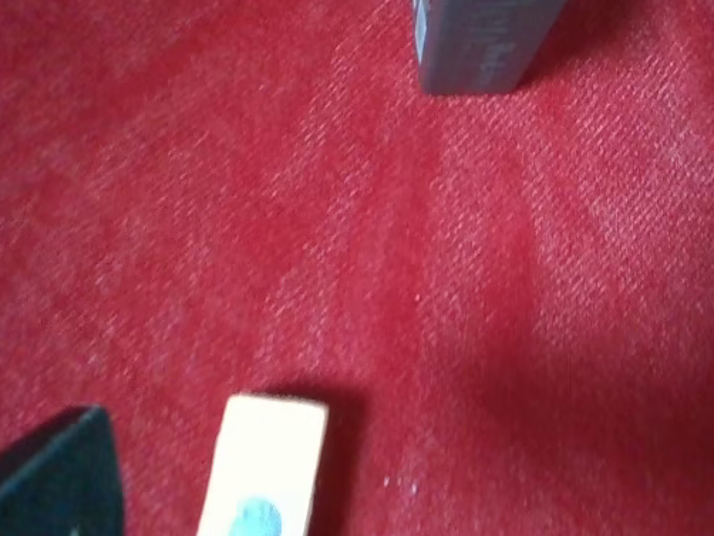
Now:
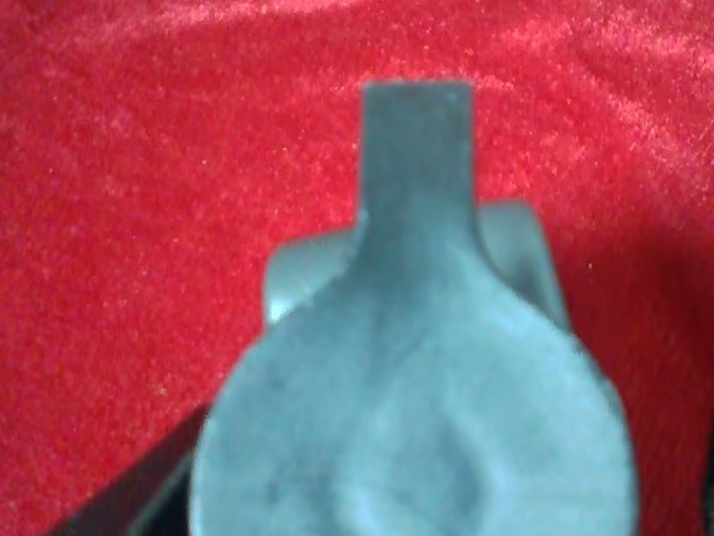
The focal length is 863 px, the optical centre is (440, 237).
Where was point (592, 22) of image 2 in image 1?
out of view
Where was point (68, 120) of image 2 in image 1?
out of view
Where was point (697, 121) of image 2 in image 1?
out of view
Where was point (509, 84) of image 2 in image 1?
out of view
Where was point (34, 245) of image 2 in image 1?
out of view
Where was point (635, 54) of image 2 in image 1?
out of view
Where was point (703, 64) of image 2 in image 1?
out of view
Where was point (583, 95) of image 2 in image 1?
out of view
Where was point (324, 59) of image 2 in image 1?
out of view
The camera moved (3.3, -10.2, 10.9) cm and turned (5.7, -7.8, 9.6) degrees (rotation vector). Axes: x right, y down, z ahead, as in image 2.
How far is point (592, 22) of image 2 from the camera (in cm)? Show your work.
Same point in image 1: out of view, so can't triangulate
Depth by eye ~ 22.0 cm
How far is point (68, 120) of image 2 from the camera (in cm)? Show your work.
Same point in image 1: out of view, so can't triangulate
Depth by eye ~ 22.5 cm
